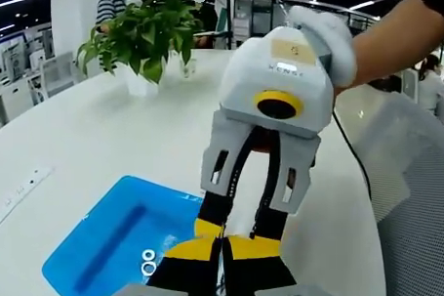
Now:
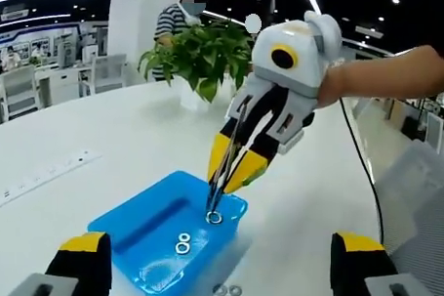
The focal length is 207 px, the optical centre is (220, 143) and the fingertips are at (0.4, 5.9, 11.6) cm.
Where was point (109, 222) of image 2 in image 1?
[62, 257]
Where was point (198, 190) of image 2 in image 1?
[153, 193]
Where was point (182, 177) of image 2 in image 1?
[131, 182]
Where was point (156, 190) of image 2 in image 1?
[106, 206]
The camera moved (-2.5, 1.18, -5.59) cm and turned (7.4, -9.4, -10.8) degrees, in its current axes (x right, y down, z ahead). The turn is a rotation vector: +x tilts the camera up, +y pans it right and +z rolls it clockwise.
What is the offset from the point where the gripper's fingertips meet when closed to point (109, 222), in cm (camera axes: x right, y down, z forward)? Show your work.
In image 1: (62, 257)
Lens distortion: too large to triangulate
Depth ≈ 20.9 cm
Right of the camera ≈ -13.2 cm
Down from the camera ≈ 9.4 cm
Offset = (right, down, depth) − fingertips = (-13.2, 9.4, 20.9) − (0.4, 5.9, 11.6) = (-13.6, 3.5, 9.3) cm
Between the fingers? no
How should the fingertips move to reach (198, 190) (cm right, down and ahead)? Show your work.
In image 1: (153, 193)
Lens distortion: too large to triangulate
Depth ≈ 29.6 cm
Right of the camera ≈ -3.2 cm
Down from the camera ≈ 6.9 cm
Offset = (right, down, depth) − fingertips = (-3.2, 6.9, 29.6) − (0.4, 5.9, 11.6) = (-3.6, 1.0, 18.0) cm
Between the fingers? no
